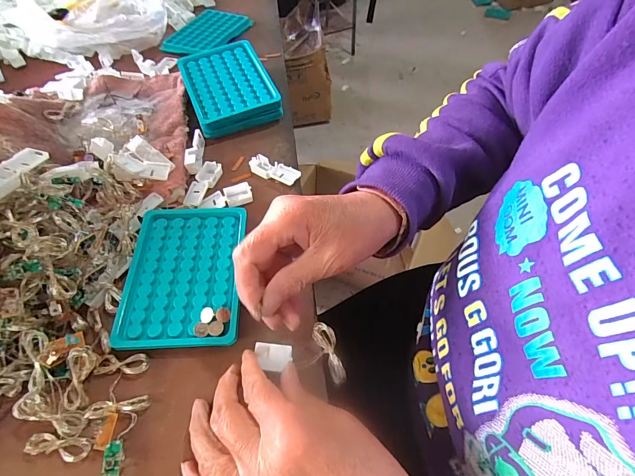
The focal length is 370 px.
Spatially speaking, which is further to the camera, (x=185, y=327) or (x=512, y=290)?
(x=185, y=327)

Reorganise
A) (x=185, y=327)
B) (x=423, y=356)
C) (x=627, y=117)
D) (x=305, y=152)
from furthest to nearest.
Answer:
(x=305, y=152) → (x=423, y=356) → (x=185, y=327) → (x=627, y=117)

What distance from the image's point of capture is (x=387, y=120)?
5.353 ft

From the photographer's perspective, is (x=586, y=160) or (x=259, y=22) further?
(x=259, y=22)

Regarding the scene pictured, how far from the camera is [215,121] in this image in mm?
398

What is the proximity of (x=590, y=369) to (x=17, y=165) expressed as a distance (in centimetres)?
38.5

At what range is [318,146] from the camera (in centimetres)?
153.9

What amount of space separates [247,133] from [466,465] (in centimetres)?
37.3

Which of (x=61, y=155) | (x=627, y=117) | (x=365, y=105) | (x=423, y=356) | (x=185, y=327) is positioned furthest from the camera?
(x=365, y=105)

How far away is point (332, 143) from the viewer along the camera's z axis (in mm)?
1543

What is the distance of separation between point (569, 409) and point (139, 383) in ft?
0.858

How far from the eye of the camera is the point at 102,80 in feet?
1.488

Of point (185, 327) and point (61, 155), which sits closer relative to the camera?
point (185, 327)

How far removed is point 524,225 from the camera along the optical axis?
22.2 centimetres

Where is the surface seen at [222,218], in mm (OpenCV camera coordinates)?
(-91, -18, 340)

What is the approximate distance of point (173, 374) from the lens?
0.266 metres

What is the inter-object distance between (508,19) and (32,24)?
2.557 meters

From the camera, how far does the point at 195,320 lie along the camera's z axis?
0.919 feet

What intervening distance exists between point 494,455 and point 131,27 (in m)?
0.597

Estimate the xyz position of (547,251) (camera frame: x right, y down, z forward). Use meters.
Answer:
(0.124, 0.007, 0.208)

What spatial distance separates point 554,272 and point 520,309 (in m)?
0.026

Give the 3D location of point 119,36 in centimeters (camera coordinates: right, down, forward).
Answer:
(-27.0, -27.2, 47.9)

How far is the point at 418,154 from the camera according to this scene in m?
0.277
